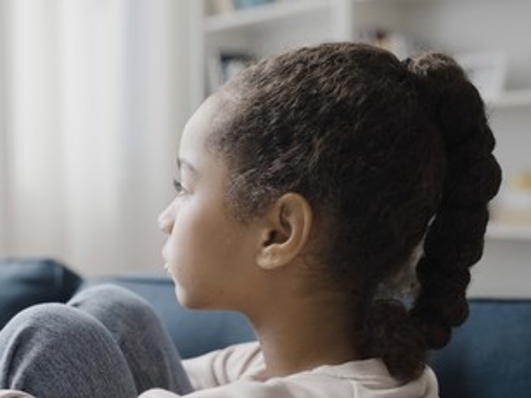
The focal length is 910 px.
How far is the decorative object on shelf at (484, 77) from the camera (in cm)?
216.8
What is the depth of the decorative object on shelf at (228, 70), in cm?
259.9
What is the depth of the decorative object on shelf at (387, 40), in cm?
229.9
